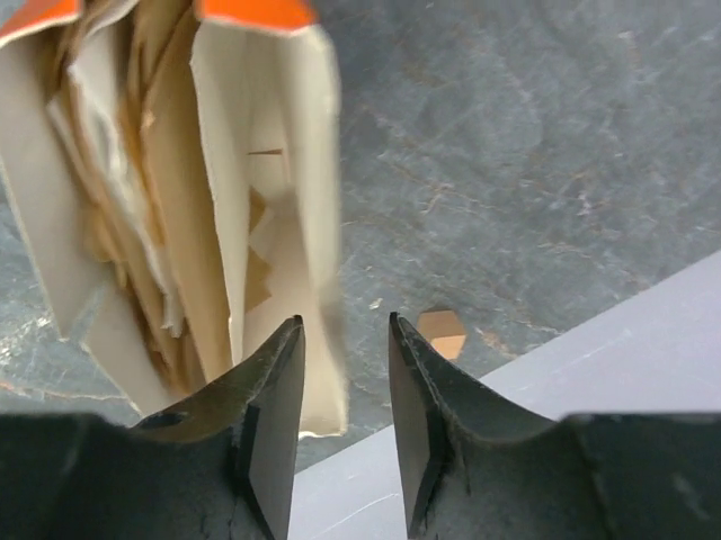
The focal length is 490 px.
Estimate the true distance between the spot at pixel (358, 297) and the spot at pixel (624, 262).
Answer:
21 centimeters.
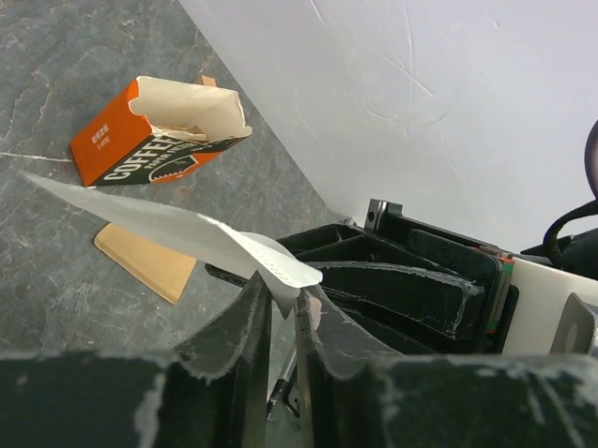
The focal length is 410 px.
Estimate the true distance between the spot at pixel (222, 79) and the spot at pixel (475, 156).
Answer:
43 centimeters.
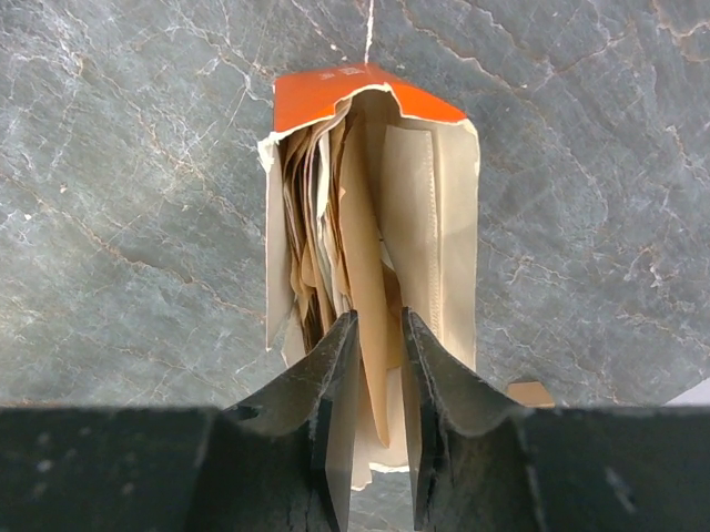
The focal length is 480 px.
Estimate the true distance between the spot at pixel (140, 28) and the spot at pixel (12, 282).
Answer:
15 centimeters.
